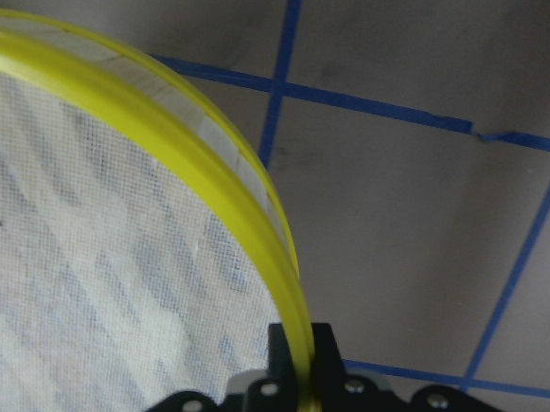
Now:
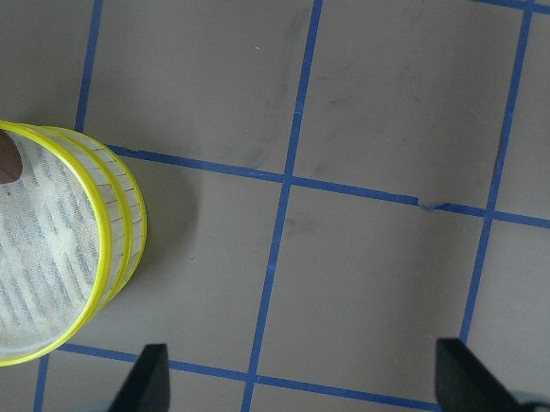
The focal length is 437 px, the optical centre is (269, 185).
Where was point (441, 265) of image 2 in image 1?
[489, 217]
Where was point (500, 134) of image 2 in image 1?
out of view
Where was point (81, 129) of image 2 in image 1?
out of view
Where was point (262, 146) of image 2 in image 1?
[240, 32]
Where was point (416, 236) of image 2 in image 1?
[461, 177]
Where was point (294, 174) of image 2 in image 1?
[289, 80]
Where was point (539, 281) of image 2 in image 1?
out of view
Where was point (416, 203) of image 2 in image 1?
[468, 130]
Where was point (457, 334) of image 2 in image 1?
[493, 302]
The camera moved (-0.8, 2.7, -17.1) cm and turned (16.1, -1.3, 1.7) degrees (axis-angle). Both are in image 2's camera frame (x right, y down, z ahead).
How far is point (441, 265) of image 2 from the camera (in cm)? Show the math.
In image 1: (489, 217)
Lens distortion: small
With the camera's turn undone = (489, 217) rotated by (-16.1, 1.3, -1.7) degrees = (518, 340)
Disparity in x = 518 − 441 = 77 px
Pixels from centre = 518 − 269 = 249 px
Depth = (focal length × move right − pixels from centre × move ahead) / disparity = (437 × (-0.8) − 249 × (-17.1)) / 77 = (-349.6 − (-4257.9)) / 77 = 3908.3 / 77 = 50.8 cm
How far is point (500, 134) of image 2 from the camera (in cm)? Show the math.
In image 1: out of view, so can't triangulate
Depth by eye ≈ 49.9 cm
